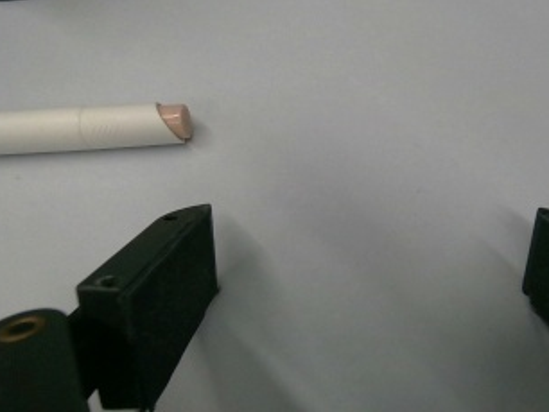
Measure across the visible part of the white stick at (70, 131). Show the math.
True size ~ 1.1 cm
Opposite edges: (69, 110), (72, 149)
Size in the image = sqrt((72 - 69)**2 + (149 - 110)**2) = 39 px
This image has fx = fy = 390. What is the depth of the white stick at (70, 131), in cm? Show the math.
Depth = focal length * true size / size in the image = 390 * 1.1 / 39 = 11.0 cm
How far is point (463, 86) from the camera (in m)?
0.133
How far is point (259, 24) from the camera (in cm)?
14.7
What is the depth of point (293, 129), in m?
0.124
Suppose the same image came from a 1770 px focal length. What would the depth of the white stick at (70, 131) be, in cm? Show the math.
Depth = focal length * true size / size in the image = 1770 * 1.1 / 39 = 49.9 cm
